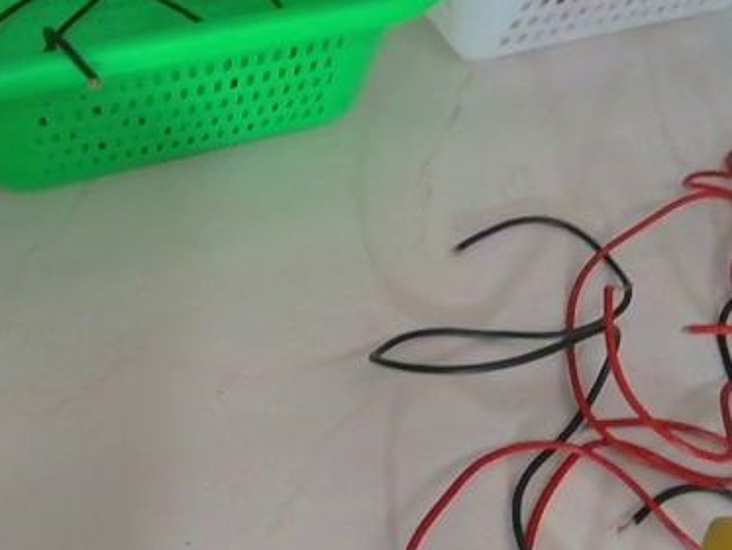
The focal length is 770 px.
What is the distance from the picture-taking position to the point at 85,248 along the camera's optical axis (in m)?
0.329

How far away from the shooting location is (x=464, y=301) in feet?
1.119

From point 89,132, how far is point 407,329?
0.510ft

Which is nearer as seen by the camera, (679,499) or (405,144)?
(679,499)

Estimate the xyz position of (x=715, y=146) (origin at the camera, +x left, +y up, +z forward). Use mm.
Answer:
(-183, 68, 422)

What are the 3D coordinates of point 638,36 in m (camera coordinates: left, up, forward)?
(-0.160, 0.141, 0.470)

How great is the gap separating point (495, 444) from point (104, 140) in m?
0.203

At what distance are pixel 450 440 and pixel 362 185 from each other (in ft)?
0.433

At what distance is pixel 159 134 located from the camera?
331 millimetres

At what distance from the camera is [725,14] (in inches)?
19.47

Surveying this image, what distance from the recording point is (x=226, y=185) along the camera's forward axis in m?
0.360

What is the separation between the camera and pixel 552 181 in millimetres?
391

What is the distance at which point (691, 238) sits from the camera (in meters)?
0.381

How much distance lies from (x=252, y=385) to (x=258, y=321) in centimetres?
3.0

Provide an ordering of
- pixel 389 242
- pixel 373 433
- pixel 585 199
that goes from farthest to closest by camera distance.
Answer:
1. pixel 585 199
2. pixel 389 242
3. pixel 373 433

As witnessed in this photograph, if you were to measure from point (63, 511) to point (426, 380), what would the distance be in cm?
14.7

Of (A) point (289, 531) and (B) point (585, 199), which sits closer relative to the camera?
(A) point (289, 531)

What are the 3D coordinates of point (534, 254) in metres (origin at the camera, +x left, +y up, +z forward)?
(-0.076, 0.009, 0.362)

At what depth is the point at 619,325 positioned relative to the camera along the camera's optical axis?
1.134 feet

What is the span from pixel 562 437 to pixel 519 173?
0.141m

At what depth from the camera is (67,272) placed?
0.321 metres

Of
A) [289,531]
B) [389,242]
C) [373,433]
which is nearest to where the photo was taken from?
[289,531]

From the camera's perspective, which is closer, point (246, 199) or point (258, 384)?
point (258, 384)
